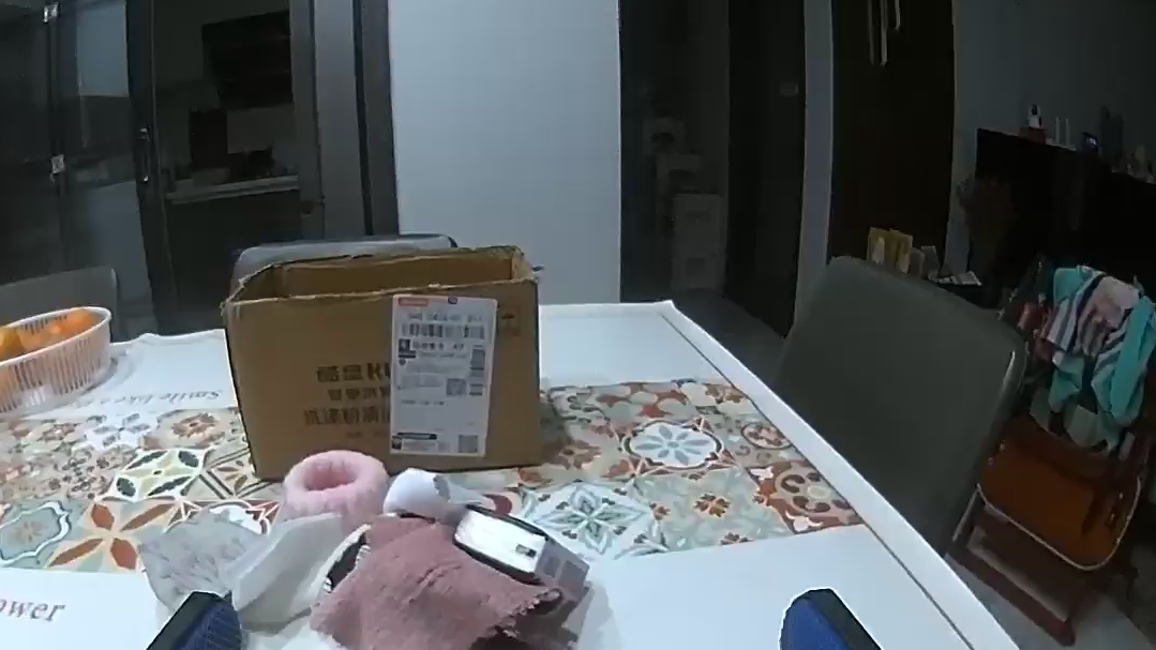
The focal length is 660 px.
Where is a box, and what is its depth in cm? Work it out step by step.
Position in the image: (324, 338)
Endpoints: (233, 373), (538, 354)
Size in the image = sqrt((538 - 233)^2 + (373 - 354)^2) = 306 px
Actual size ≈ 22.8 cm
Distance = focal length * actual size / size in the image = 660 * 22.8 / 306 = 49.2 cm
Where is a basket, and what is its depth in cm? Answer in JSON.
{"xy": [31, 382], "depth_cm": 65.0}
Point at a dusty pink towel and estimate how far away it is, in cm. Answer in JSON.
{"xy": [413, 609], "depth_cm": 30.8}
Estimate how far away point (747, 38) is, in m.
3.007
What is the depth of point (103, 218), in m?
1.686
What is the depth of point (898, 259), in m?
2.210
